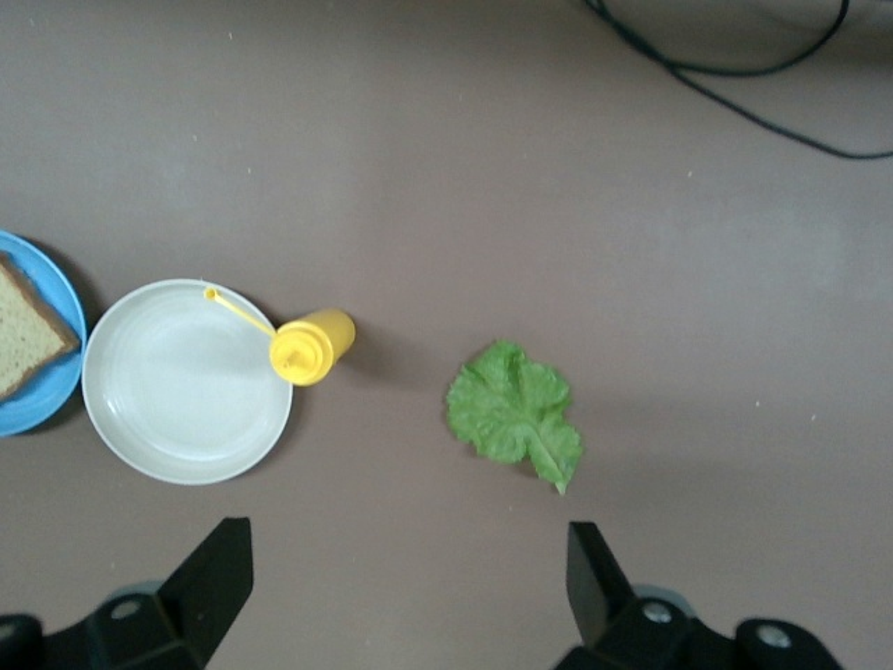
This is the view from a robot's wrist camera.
Measured from the camera, the bread at column 18, row 328 is 0.500 m away.
The breadth of the lettuce at column 514, row 411 is about 0.144 m.
From the lettuce at column 514, row 411 to the bread at column 18, row 328 it is 0.477 m.
The distance from the camera to the blue plate at column 48, row 392 is 0.525 m.
Seen from the camera, the lettuce at column 514, row 411 lies at a depth of 0.544 m.
